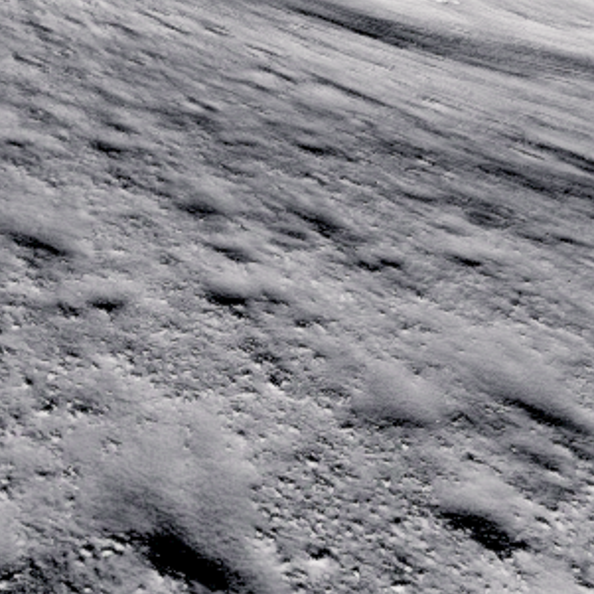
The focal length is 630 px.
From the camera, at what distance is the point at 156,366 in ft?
19.7

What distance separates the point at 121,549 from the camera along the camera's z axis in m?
4.51

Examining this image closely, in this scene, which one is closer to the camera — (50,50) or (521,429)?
(521,429)

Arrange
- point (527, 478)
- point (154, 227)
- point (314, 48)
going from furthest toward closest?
1. point (314, 48)
2. point (154, 227)
3. point (527, 478)

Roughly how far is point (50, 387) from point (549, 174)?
1275 centimetres

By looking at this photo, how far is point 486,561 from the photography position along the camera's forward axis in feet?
17.4

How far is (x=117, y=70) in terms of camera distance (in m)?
13.2

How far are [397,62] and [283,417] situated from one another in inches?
807

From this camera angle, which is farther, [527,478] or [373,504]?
[527,478]

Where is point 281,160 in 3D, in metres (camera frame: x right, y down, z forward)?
(-0.29, -2.51, 11.19)

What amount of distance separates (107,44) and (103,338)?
11285mm

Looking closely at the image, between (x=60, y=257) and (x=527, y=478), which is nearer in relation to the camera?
(x=527, y=478)

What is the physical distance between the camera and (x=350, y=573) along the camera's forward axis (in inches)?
192

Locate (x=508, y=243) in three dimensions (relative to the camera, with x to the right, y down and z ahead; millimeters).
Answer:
(3405, -955, 10607)

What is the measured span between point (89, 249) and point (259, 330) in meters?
2.25

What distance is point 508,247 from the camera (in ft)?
34.3

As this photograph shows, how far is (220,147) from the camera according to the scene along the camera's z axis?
36.1 ft

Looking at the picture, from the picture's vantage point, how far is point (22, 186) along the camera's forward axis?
808 centimetres

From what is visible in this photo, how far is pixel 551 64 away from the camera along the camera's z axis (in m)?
36.9

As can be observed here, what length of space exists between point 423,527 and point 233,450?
157 cm

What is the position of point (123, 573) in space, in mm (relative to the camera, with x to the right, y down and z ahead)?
(-1138, 1724, 4389)

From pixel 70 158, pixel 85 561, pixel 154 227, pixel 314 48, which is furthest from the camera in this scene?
pixel 314 48

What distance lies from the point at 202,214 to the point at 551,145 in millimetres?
12351
